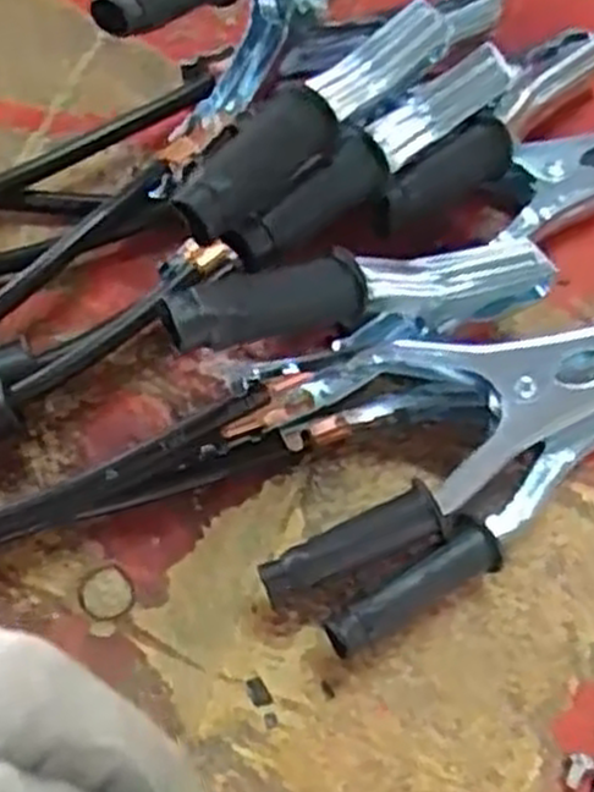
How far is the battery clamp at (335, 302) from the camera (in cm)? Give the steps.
Endpoints: (161, 313), (555, 281)
Real span ≈ 13.1 cm
Span in pixels = √((555 − 161)² + (313 − 281)²) = 395 px
Focal length ≈ 930 px
Depth = focal length × real span ÷ span in pixels = 930 × 13.1 ÷ 395 = 30.8 cm
